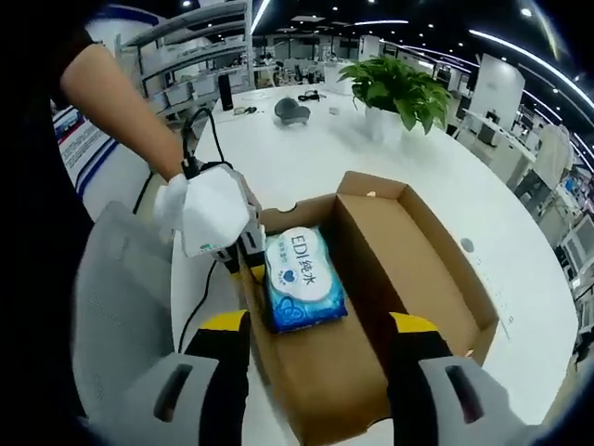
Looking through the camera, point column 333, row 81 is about 1054 mm away.
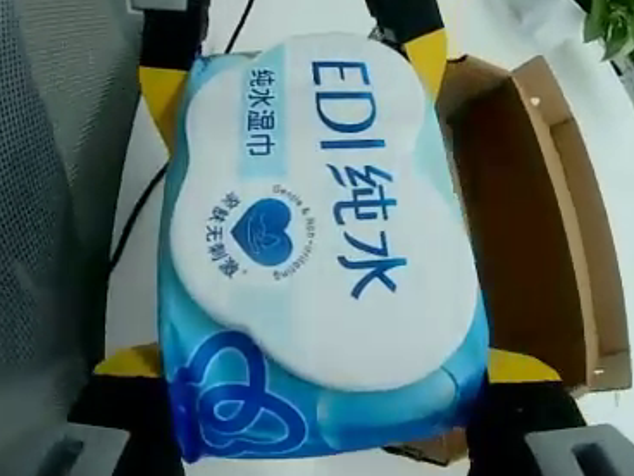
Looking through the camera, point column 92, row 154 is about 221 mm away.
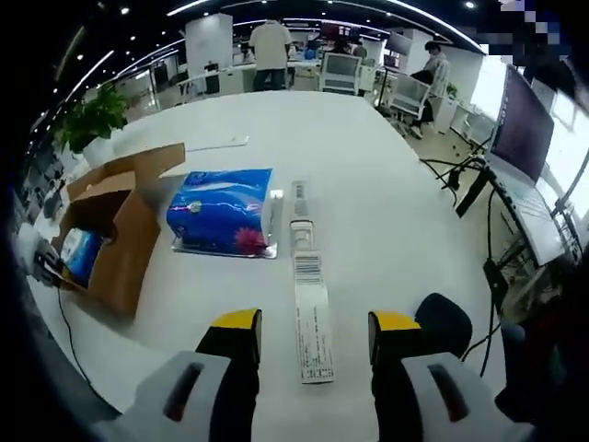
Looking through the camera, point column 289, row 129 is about 472 mm away.
